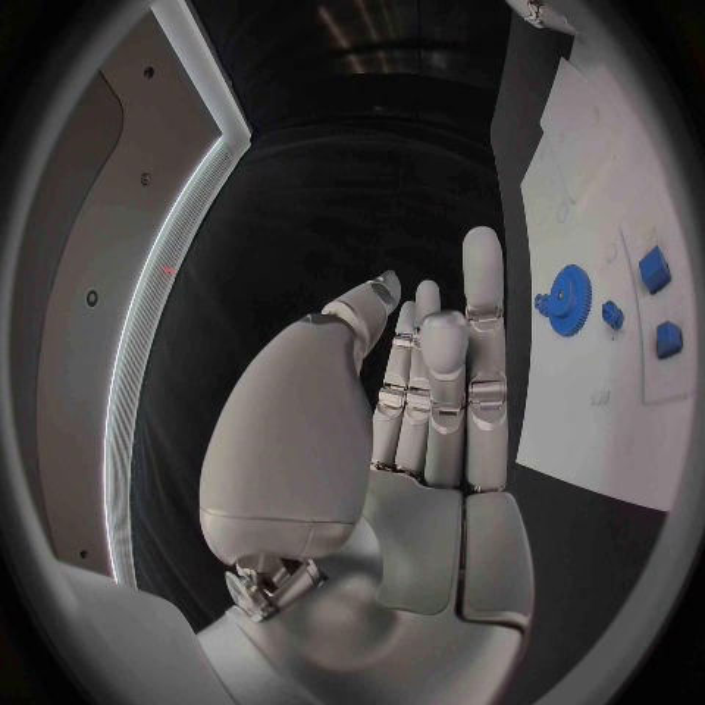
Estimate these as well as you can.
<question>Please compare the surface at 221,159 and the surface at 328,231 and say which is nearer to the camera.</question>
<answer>the surface at 328,231</answer>
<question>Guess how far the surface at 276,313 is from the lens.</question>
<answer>26.9 inches</answer>
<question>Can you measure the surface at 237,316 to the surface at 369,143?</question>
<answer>36.8 inches</answer>
